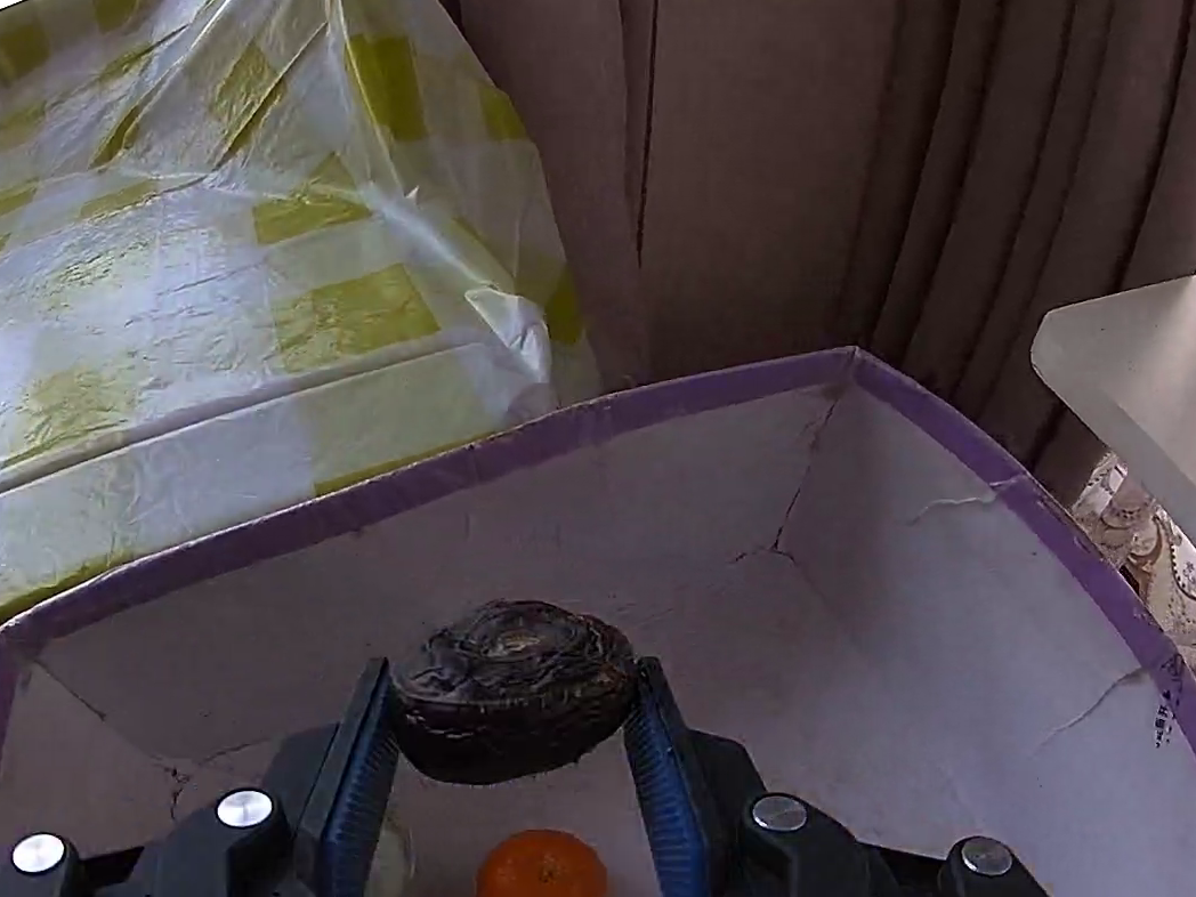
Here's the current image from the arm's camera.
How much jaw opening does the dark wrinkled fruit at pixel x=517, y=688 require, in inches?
1.5 inches.

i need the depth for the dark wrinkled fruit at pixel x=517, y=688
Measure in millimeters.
102 millimeters.

